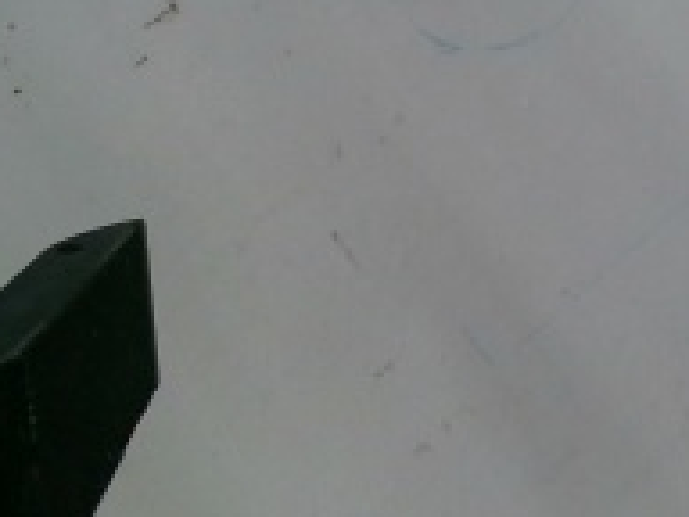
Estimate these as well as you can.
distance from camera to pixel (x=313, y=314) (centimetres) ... 24.7
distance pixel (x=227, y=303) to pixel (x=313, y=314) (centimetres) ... 2.7
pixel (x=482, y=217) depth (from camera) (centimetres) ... 24.6
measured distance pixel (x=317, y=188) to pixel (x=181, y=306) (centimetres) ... 5.7
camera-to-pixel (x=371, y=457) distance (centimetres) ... 24.5
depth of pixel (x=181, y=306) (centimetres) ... 24.8
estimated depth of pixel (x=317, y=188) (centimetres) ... 24.8
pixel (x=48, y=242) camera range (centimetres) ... 25.0
